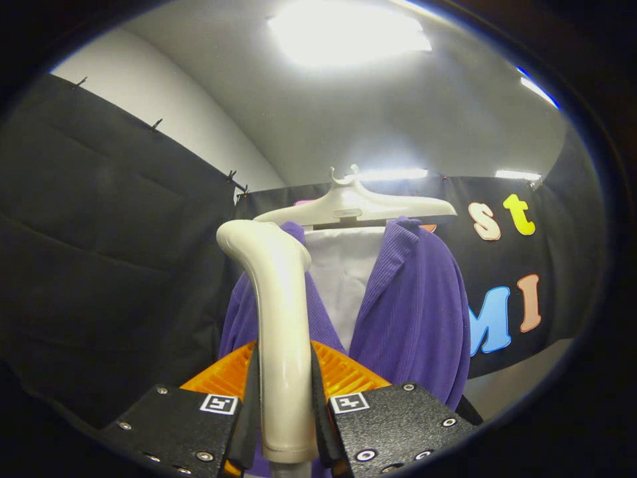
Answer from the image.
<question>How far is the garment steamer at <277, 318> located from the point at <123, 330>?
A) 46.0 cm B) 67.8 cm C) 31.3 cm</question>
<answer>B</answer>
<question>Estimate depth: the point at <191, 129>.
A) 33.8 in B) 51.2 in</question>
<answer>B</answer>
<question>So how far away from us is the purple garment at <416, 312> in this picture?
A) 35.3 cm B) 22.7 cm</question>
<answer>B</answer>
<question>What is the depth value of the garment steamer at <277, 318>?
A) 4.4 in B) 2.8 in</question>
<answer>A</answer>
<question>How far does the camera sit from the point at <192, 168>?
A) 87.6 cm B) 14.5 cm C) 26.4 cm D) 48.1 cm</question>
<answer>A</answer>
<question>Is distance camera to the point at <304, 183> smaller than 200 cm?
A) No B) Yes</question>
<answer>A</answer>
